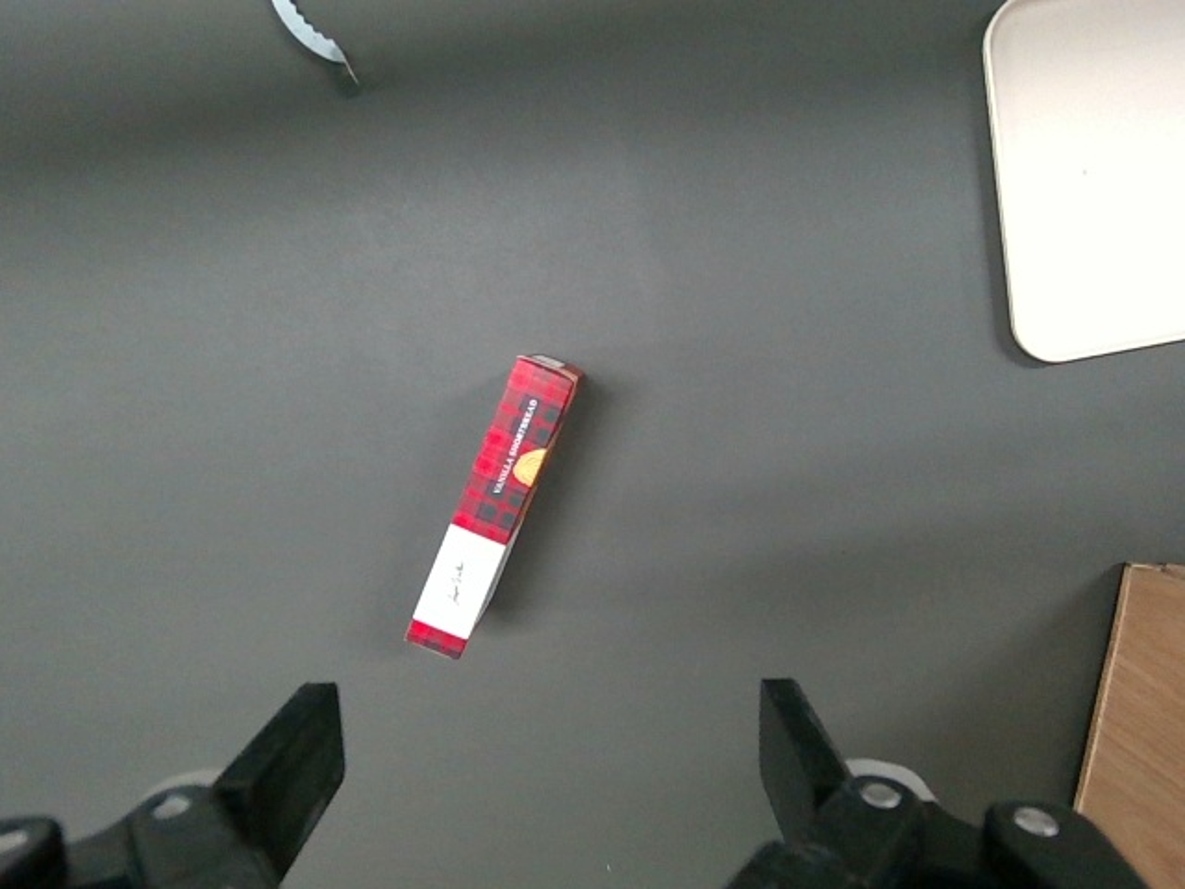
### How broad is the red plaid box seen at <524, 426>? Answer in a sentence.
The red plaid box seen at <524, 426> is roughly 4 centimeters across.

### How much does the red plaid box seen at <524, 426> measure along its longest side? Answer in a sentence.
In real life, the red plaid box seen at <524, 426> is about 22 centimeters long.

